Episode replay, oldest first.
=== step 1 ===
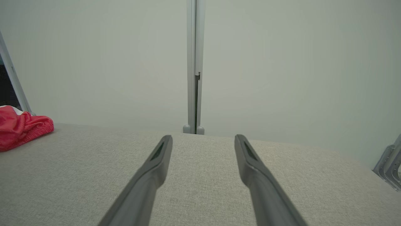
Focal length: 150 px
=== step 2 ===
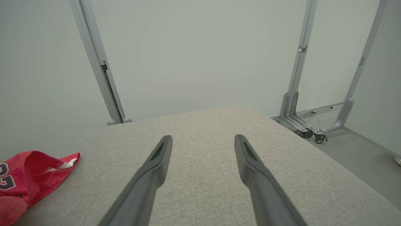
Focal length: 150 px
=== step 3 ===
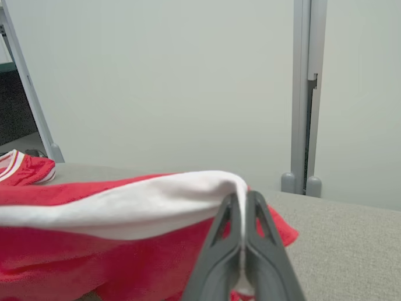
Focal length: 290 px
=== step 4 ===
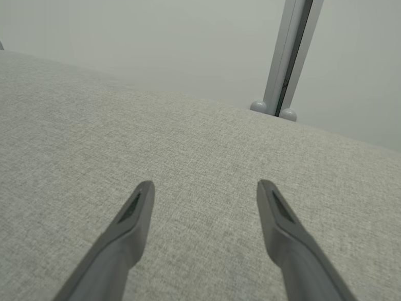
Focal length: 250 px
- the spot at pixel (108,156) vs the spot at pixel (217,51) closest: The spot at pixel (108,156)
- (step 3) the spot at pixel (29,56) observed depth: 44.2 inches
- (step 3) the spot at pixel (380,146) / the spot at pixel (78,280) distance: 26.7 inches
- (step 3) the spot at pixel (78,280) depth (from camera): 6.3 inches
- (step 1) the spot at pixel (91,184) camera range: 9.9 inches
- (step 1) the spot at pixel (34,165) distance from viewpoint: 11.4 inches
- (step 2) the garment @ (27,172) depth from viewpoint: 7.6 inches
